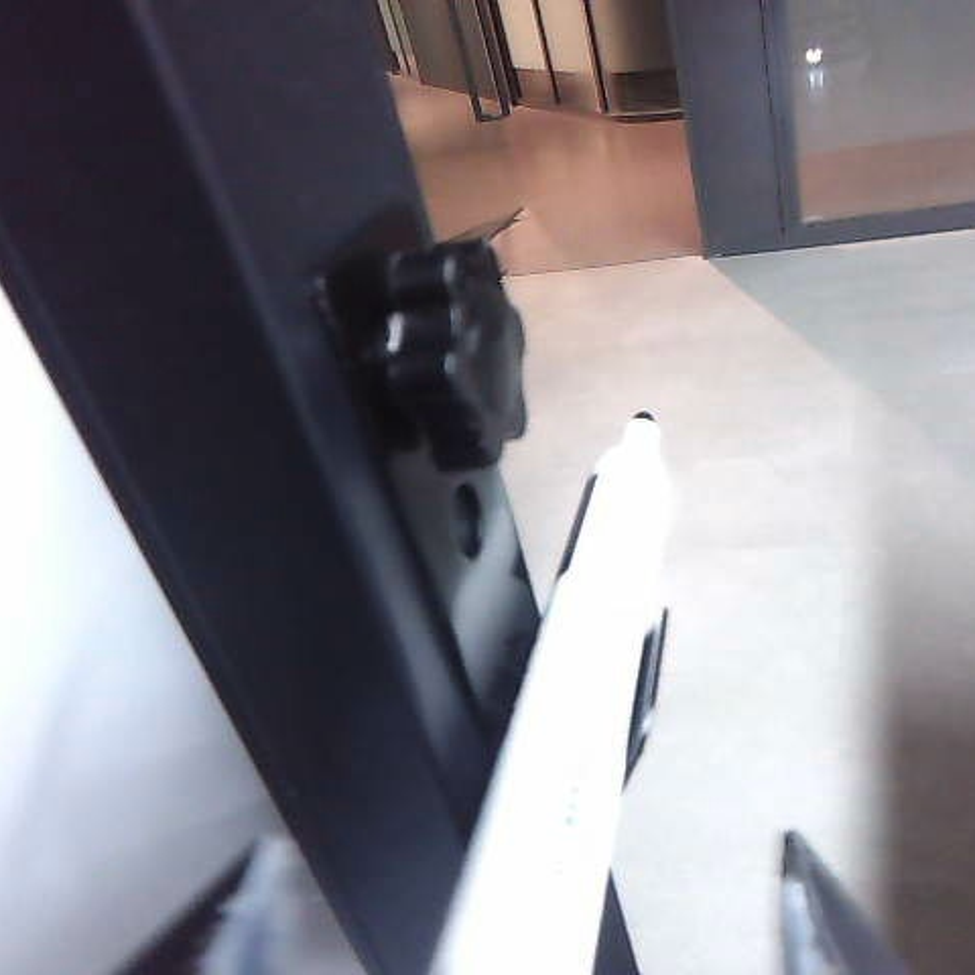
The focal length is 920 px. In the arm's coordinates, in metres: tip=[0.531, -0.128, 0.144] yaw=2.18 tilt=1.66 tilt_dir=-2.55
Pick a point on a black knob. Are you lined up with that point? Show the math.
Black knob: pixel (451, 346)
Going straight down, the gripper lands at: (536, 844)
Gap right in the image ≈ 0.001 m
Gap up in the image ≈ 0.014 m
Image right, in the arm's axes = (cos(yaw), sin(yaw)) = (cos(2.18), sin(2.18)) = (-0.572, 0.820)
Image up, in the arm's axes = (-sin(yaw), cos(yaw)) = (-0.820, -0.572)
Move = gap right * image right + gap up * image up = 0.001 * (-0.572, 0.820) + 0.014 * (-0.820, -0.572) = (-0.012, -0.007) m
Goal = tip + move = (0.531, -0.128) + (-0.012, -0.007) = (0.519, -0.135) m
Length of the move = sqrt((-0.012)^2 + (-0.007)^2) = 0.014 m
Lined up (within 0.02 m)? 0.014 < 0.02, so yes
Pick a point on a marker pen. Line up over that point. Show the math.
Marker pen: pixel (573, 711)
Going straight down, the gripper lands at: (536, 844)
Gap right in the image ≈ 0.004 m
Gap up in the image ≈ 0.013 m
Image right, in the arm's axes = (cos(yaw), sin(yaw)) = (cos(2.18), sin(2.18)) = (-0.572, 0.820)
Image up, in the arm's axes = (-sin(yaw), cos(yaw)) = (-0.820, -0.572)
Move = gap right * image right + gap up * image up = 0.004 * (-0.572, 0.820) + 0.013 * (-0.820, -0.572) = (-0.013, -0.004) m
Goal = tip + move = (0.531, -0.128) + (-0.013, -0.004) = (0.518, -0.132) m
Length of the move = sqrt((-0.013)^2 + (-0.004)^2) = 0.014 m
Lined up already (within 0.02 m)? 0.014 < 0.02, so yes
